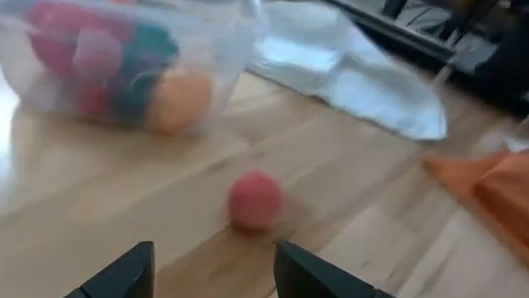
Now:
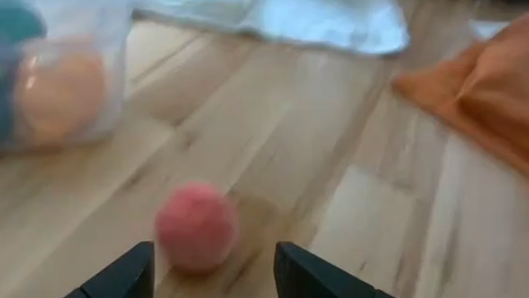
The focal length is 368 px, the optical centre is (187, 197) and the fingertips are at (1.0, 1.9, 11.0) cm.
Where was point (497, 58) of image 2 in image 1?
[515, 163]
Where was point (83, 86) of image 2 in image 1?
[197, 98]
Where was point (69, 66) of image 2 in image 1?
[192, 82]
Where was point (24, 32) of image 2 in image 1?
[166, 54]
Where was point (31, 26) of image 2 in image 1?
[172, 51]
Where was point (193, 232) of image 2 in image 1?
[256, 198]
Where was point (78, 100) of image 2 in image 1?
[191, 106]
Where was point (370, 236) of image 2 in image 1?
[375, 249]
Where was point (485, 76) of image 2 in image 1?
[499, 171]
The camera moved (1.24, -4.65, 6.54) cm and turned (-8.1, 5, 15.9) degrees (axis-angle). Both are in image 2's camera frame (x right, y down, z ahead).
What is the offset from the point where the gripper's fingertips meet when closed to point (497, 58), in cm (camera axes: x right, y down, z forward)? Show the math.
Same point in image 1: (515, 163)
Lens distortion: small
Without the rotation = (515, 163) rotated by (8.1, -5, -15.9) degrees = (445, 32)
Parallax in x = 445 - 497 = -52 px
Pixels from centre = 445 - 187 = 258 px
Depth = (focal length * move right - pixels from centre * move ahead) / parallax = (368 * 1.24 - 258 * 6.54) / (-52) = (456.32 - 1687.32) / (-52) = -1231 / (-52) = 23.7 cm
Right of the camera: about 20.3 cm
Down from the camera: about -9.1 cm
From the fingertips = (right, down, depth) - fingertips = (20.3, -9.1, 23.7) - (1.0, 1.9, 11.0) = (19.3, -11.0, 12.7) cm
Would the fingertips close on that exact spot? no
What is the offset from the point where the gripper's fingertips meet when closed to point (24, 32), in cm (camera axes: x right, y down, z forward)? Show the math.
Same point in image 1: (166, 54)
Lens distortion: small
Without the rotation = (166, 54) rotated by (8.1, -5, -15.9) degrees = (82, 5)
Parallax in x = 82 - 24 = 58 px
Pixels from centre = 82 - 187 = -105 px
Depth = (focal length * move right - pixels from centre * move ahead) / parallax = (368 * 1.24 - (-105) * 6.54) / 58 = (456.32 - (-686.7)) / 58 = 1143.02 / 58 = 19.7 cm
Right of the camera: about -8.9 cm
Down from the camera: about -8.9 cm
From the fingertips = (right, down, depth) - fingertips = (-8.9, -8.9, 19.7) - (1.0, 1.9, 11.0) = (-9.9, -10.8, 8.7) cm
Would the fingertips close on that exact spot? no
